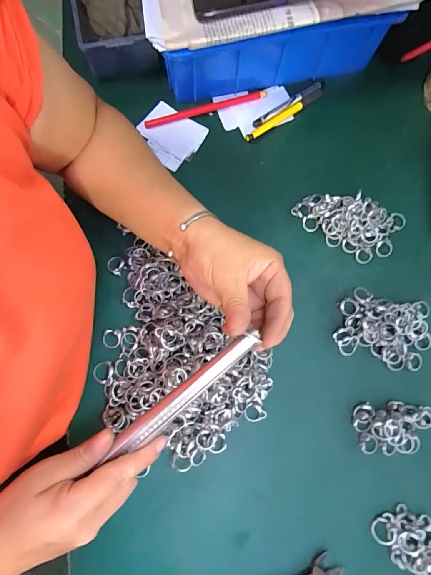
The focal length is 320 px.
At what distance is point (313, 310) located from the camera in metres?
0.38

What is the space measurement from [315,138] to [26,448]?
476mm

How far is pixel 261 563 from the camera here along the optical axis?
0.33 meters

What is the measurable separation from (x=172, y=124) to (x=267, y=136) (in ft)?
0.41

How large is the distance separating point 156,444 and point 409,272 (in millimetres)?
357

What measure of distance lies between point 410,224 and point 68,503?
0.46 metres

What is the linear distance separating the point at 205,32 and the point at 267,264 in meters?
0.27

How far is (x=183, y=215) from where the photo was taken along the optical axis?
11.04 inches

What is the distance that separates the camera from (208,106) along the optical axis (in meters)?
0.43

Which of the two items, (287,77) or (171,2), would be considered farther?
(287,77)

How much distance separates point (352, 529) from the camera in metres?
0.34

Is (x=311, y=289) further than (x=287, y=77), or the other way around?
(x=287, y=77)

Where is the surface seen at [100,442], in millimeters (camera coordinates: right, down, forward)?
(-92, 124, 258)

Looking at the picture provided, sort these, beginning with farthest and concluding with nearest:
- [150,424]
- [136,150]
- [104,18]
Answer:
[104,18]
[136,150]
[150,424]

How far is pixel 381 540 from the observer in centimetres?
33.6

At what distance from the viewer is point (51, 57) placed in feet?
0.84

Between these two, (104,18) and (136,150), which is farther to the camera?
(104,18)

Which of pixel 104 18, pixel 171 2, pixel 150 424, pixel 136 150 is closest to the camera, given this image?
pixel 150 424

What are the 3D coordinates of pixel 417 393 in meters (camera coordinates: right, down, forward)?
(0.233, 0.122, 0.373)

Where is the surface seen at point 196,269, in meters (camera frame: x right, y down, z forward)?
(-0.016, -0.015, 0.265)

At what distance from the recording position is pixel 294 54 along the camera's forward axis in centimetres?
40.2

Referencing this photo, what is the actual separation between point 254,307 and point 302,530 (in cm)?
25.4

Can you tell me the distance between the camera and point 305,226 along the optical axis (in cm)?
40.6
